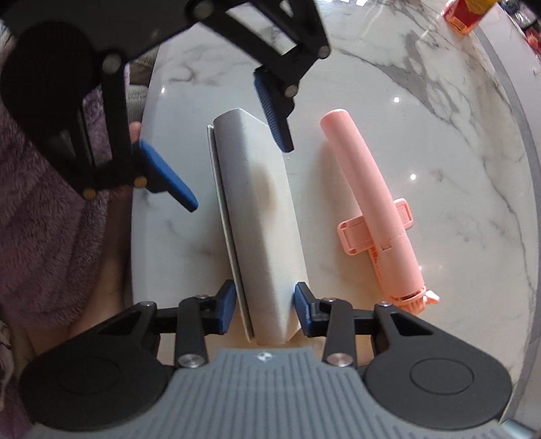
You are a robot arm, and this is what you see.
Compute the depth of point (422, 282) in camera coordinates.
168 mm
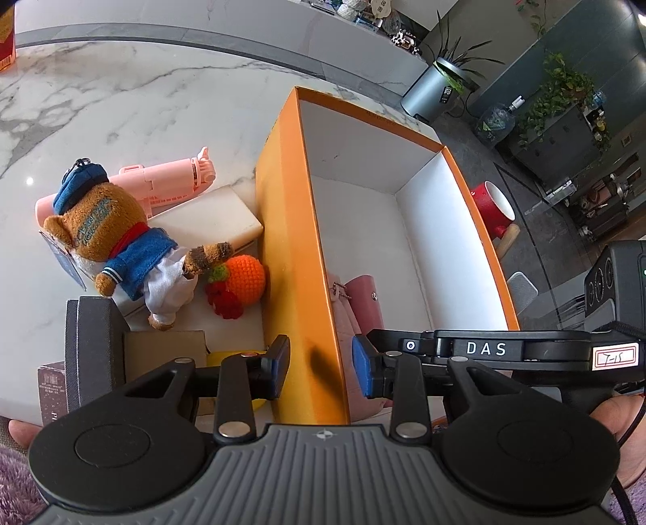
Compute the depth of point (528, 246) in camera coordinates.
1796 mm
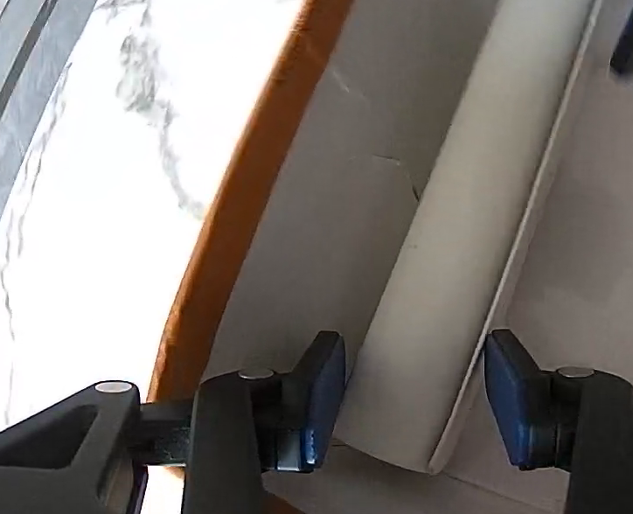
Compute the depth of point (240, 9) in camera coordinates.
310 mm
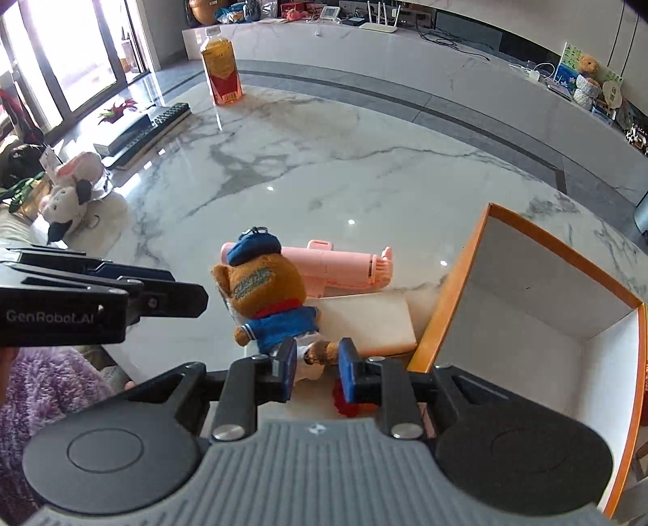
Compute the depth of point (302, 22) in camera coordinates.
1403 mm
